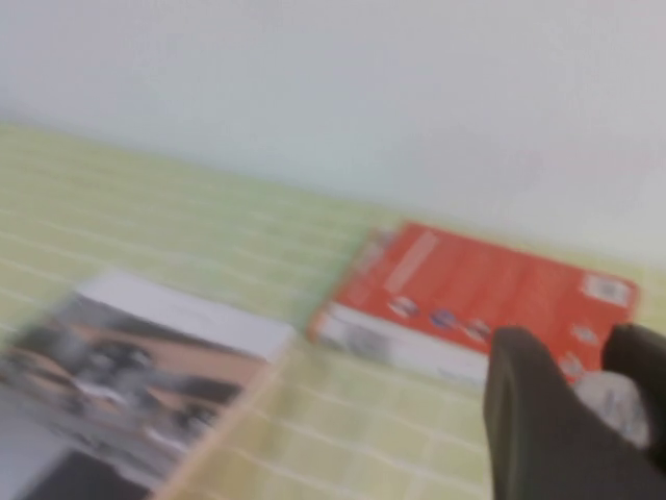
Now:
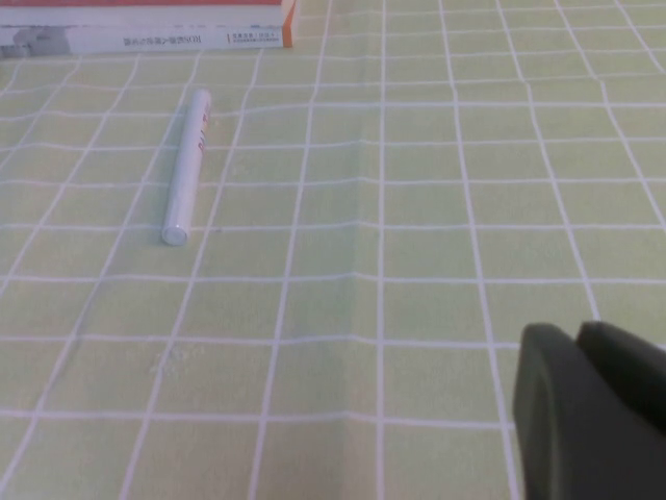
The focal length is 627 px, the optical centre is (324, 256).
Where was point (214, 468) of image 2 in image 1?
out of view
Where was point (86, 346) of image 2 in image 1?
out of view
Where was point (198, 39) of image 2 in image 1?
hidden
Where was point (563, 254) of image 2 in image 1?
out of view
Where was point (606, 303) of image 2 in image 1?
out of view
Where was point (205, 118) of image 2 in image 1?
out of view
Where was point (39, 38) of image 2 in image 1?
[365, 341]
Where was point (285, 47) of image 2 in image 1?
hidden
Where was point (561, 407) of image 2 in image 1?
on the gripper
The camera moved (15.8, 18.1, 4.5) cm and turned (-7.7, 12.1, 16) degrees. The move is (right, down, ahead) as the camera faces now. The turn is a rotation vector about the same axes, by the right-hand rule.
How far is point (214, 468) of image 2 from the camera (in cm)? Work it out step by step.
Match in image 1: out of view, so can't triangulate
Depth: about 24.0 cm
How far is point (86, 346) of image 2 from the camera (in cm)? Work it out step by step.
Match in image 1: out of view, so can't triangulate
Depth: about 28.8 cm
